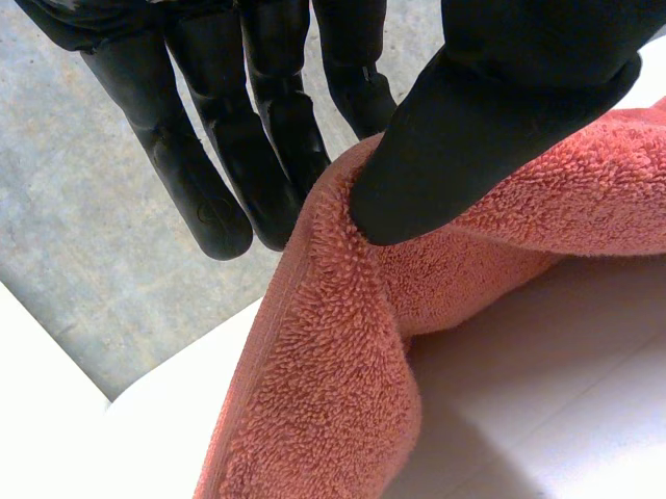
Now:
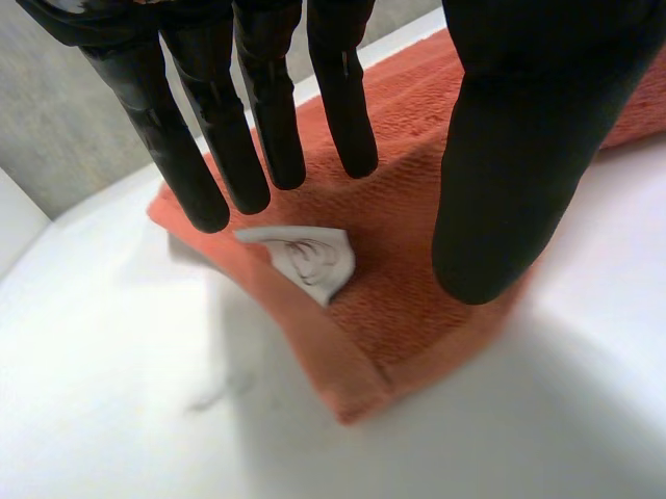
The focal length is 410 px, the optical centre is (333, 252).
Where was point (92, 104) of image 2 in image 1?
[149, 296]
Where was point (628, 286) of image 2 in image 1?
out of view
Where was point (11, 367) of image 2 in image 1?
out of view
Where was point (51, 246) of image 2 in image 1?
[110, 441]
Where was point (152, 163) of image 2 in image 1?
[199, 341]
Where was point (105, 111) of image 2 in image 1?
[160, 301]
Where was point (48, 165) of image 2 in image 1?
[110, 352]
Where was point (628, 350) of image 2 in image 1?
out of view
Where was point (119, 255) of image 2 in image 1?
[171, 471]
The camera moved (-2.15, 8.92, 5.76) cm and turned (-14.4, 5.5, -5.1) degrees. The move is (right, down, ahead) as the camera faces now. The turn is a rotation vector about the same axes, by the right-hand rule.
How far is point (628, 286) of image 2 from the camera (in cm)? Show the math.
Same point in image 1: out of view, so can't triangulate
Estimated depth ≈ 12.3 cm
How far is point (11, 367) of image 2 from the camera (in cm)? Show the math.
Same point in image 1: out of view, so can't triangulate
Estimated depth ≈ 26.1 cm
